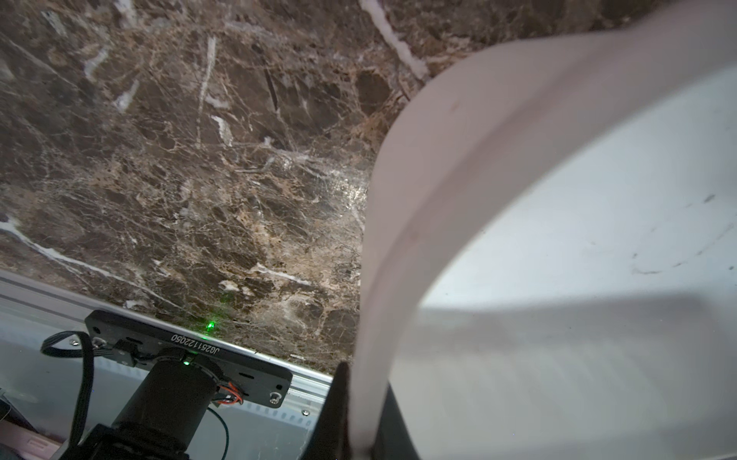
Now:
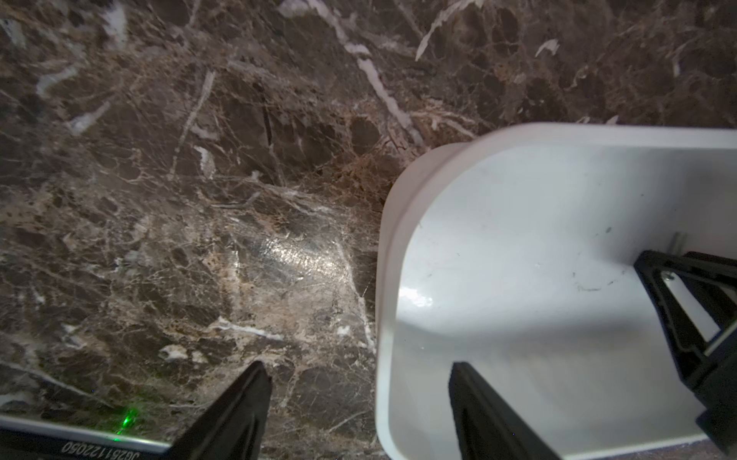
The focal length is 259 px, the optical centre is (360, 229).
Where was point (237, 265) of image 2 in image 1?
[264, 222]
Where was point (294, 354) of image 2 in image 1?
[322, 297]
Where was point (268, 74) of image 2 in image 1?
[264, 32]
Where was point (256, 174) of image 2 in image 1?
[268, 140]
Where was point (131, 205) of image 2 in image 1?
[174, 171]
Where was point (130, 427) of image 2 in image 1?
[211, 332]
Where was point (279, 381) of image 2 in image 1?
[312, 316]
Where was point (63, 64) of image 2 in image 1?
[96, 48]
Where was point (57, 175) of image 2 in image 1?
[118, 147]
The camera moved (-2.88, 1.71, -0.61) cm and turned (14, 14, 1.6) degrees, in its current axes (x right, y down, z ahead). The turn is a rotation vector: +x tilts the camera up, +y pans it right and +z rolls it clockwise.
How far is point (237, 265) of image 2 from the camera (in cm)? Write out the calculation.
Match in image 1: (264, 222)
Lens distortion: small
Corrected for the turn = (264, 222) rotated by (-14, -14, -1.6) degrees = (180, 294)
Disparity in x = 180 - 237 = -57 px
Pixels from centre = 180 - 360 = -180 px
Depth = (focal length * move right - pixels from centre * move ahead) / disparity = (259 * (-2.88) - (-180) * (-0.61)) / (-57) = (-745.92 - 109.8) / (-57) = -855.72 / (-57) = 15.0 cm
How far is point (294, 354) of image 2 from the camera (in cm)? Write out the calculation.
Match in image 1: (322, 297)
Lens distortion: small, but non-square pixels can throw off triangulation
Estimated depth ≈ 17.7 cm
